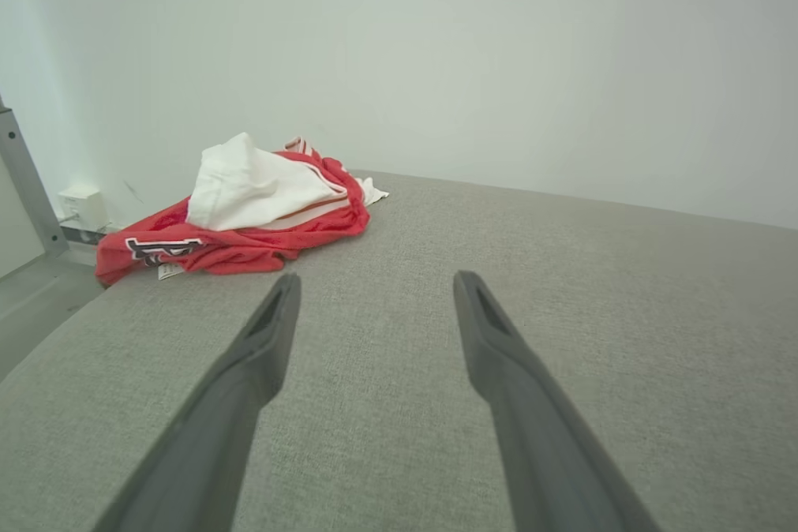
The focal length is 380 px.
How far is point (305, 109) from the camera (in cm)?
68.0
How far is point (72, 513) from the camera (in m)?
0.181
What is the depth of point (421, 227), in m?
0.370
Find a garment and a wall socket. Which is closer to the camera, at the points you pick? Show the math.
Garment: at (251, 249), depth ≈ 29.8 cm
Wall socket: at (83, 204), depth ≈ 83.6 cm
Comparison: 29.8 < 83.6
Answer: garment
